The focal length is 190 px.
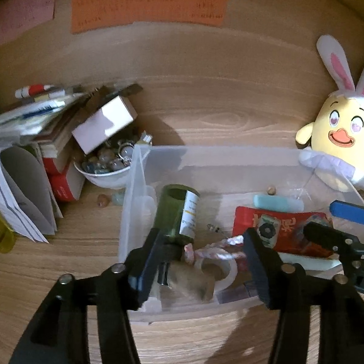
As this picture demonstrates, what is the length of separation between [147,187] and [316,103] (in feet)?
1.128

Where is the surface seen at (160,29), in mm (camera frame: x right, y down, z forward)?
(-35, -198, 185)

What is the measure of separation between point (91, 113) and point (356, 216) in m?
0.301

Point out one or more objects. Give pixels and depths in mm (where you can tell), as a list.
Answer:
- clear plastic bin [130,201]
- tape roll [219,271]: 150 mm
- crumpled pink-and-silver wrapper [222,246]
- tilted green bottle [179,213]: 164 mm
- red packet [278,228]: 188 mm

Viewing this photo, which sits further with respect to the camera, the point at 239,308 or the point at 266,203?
the point at 266,203

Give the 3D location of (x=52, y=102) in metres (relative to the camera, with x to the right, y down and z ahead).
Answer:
(-0.131, -0.078, 0.141)

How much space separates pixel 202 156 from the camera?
204mm

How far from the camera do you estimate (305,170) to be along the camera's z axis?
235 millimetres

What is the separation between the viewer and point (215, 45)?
207 millimetres

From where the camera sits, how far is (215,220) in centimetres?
22.0

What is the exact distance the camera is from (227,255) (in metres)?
0.156

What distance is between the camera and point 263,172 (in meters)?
0.230

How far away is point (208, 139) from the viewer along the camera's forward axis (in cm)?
31.2

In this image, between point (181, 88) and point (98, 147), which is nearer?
point (98, 147)

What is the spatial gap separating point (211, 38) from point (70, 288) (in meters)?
0.290

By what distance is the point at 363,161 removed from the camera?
0.587 feet

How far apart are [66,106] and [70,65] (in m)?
0.112

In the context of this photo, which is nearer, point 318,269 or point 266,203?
point 318,269
